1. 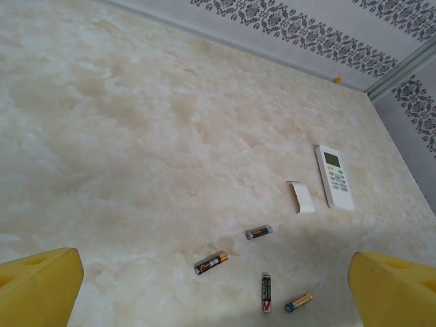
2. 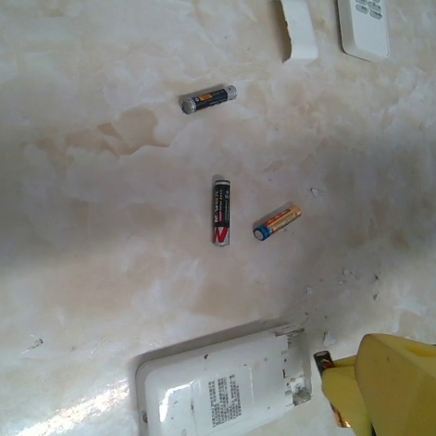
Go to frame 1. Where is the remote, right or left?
right
